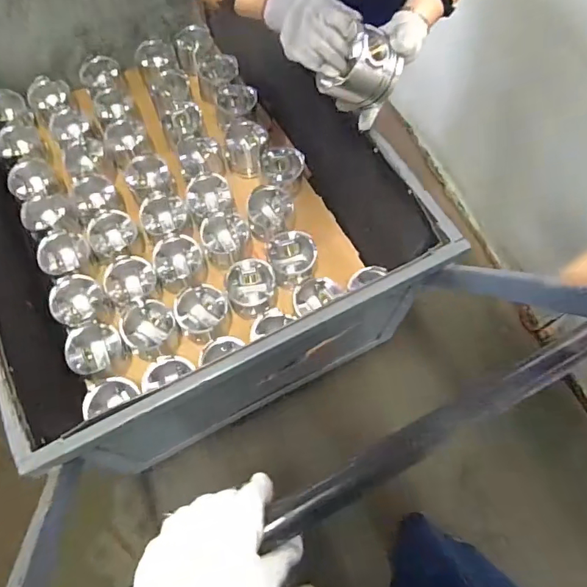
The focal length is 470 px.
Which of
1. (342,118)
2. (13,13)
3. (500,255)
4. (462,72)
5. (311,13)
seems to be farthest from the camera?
(500,255)

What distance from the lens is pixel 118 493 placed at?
1165mm

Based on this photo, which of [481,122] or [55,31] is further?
[481,122]

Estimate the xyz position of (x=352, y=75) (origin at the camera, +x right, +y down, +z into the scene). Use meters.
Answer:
(0.089, -0.334, 0.728)

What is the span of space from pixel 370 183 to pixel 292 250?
0.244 m

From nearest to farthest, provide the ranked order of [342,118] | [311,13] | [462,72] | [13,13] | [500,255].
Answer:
1. [311,13]
2. [342,118]
3. [13,13]
4. [462,72]
5. [500,255]

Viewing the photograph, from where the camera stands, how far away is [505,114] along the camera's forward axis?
1286 mm

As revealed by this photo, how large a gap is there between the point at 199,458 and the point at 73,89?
107.5 centimetres

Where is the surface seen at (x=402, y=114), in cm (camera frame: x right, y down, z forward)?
(37.9, -62.6, 166.2)

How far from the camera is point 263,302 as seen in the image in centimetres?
107.1

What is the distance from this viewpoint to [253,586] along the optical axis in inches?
14.56

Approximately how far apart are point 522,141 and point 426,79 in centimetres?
41.3

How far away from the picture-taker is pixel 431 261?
2.550ft

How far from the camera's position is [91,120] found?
125.1cm

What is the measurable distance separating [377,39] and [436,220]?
0.975 feet

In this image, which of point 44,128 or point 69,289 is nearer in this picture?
point 69,289

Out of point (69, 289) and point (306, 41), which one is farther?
point (69, 289)

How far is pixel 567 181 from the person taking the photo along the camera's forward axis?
1188 millimetres

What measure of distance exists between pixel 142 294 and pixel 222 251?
8.29 inches

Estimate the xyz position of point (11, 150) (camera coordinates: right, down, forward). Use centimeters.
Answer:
(-73.2, -37.1, 121.0)

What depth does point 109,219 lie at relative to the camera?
3.671ft

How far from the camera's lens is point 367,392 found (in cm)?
136.8

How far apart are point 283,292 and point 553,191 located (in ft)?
2.469
